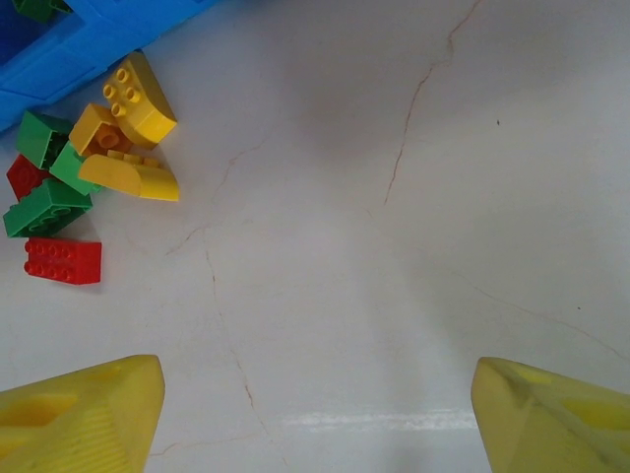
Prompt: Estimate how far from the lens the legos at (x=128, y=102) is. No need to be exact.
Response: 0.26 m

Prompt: Estimate how far from the lens the point at (x=412, y=105) is. No need to be exact.
Response: 0.20 m

Prompt: Estimate how far from the lens the point at (x=617, y=321) is. No need to be exact.
Response: 0.16 m

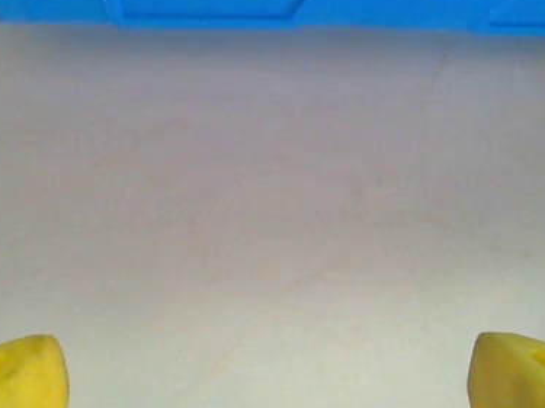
Prompt: Estimate how far from the lens the point at (x=413, y=273) is. No need to be exact.
Response: 0.24 m

Prompt: Estimate how far from the lens the point at (x=394, y=73) is. No need to be exact.
Response: 0.26 m

Prompt: Estimate how far from the lens the point at (x=223, y=122) is. No need to be exact.
Response: 0.23 m

